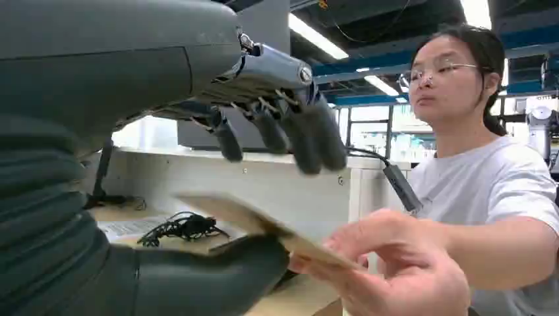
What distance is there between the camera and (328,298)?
1.551ft

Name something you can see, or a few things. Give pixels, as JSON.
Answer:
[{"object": "card", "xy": [251, 220]}]

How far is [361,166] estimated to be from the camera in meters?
0.381

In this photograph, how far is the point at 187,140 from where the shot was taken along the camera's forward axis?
671 millimetres
